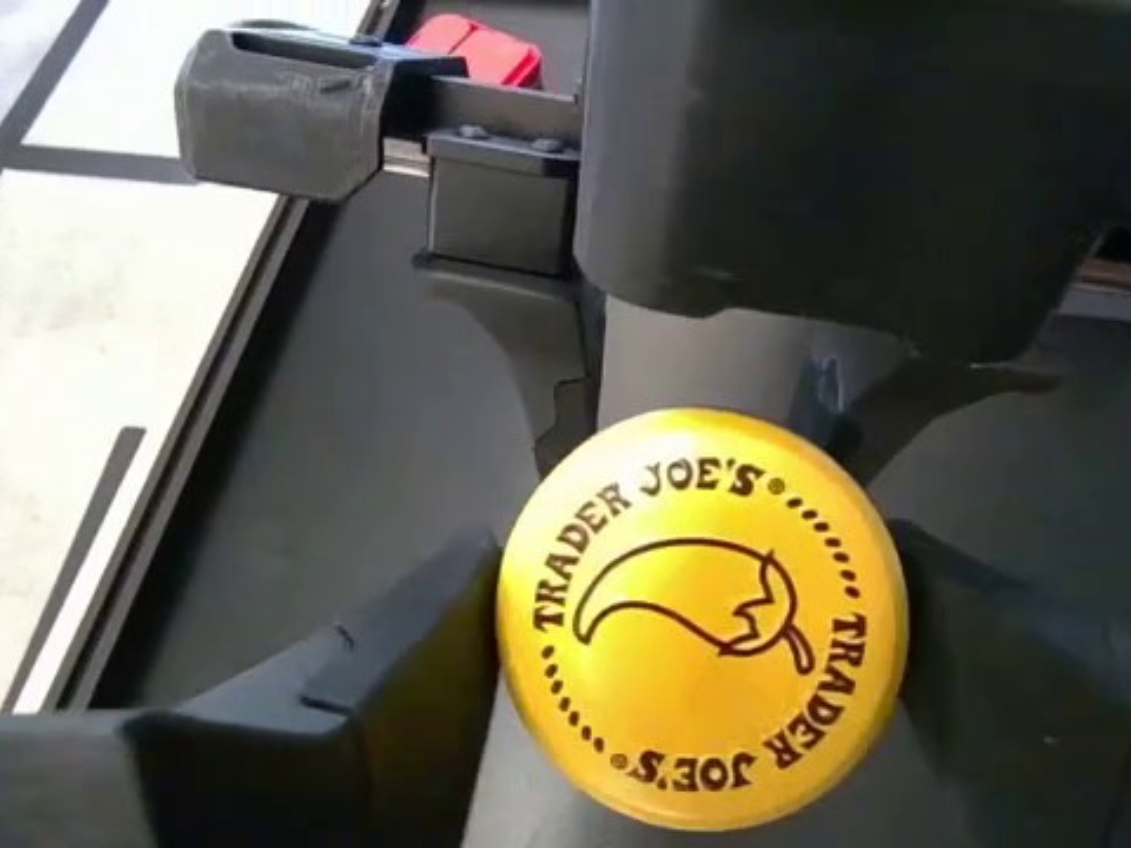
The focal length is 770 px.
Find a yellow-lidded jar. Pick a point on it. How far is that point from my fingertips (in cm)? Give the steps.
Where the fingertips would meet: at (687, 567), depth ≈ 11.0 cm
Yellow-lidded jar: at (705, 601), depth ≈ 8.5 cm
Forward = object depth − fingertip depth = 8.5 − 11.0 = -2.5 cm
Right of the fingertips ≈ 0.0 cm
Down from the fingertips ≈ -0.1 cm
Straight-line distance = √(forward² + right² + down²) = √((-2.5)² + 0.0² + (-0.1)²) = 2.5 cm
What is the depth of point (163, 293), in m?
1.390
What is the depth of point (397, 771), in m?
0.066
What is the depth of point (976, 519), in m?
0.336
